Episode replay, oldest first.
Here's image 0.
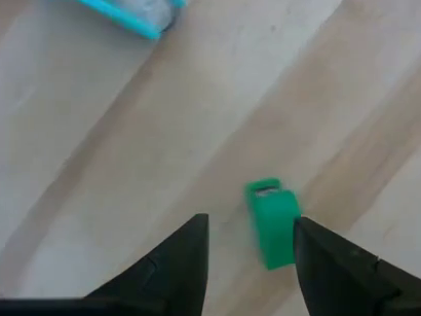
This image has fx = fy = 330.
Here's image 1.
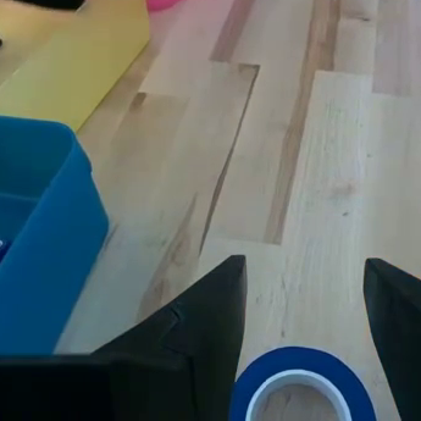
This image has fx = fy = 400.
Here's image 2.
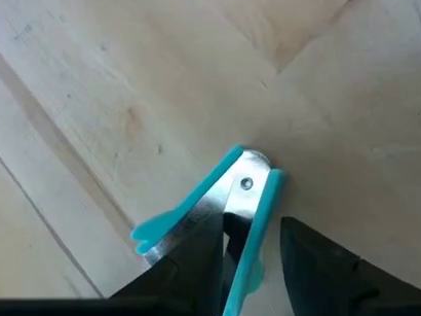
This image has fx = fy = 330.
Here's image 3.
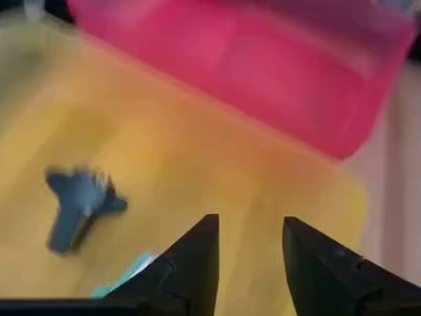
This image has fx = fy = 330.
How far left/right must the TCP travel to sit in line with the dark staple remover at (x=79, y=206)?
8.9 cm to the left
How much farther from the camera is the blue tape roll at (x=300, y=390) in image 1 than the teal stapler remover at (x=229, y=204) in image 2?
7.2 cm
